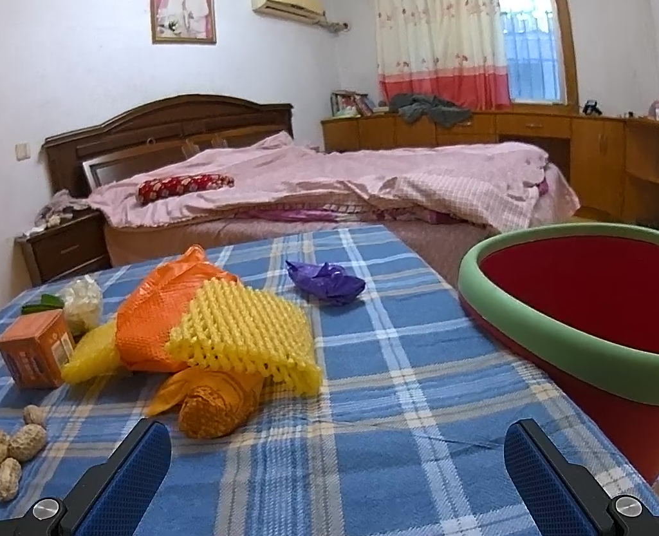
**Would you say the surface at (x=653, y=134) sits under 3 m away from the camera?**
Yes.

**Would you say the surface at (x=41, y=67) sits under 0.7 m away from the camera?**
No.

**Would you say the surface at (x=412, y=258) sits under 0.8 m away from the camera?**
Yes.

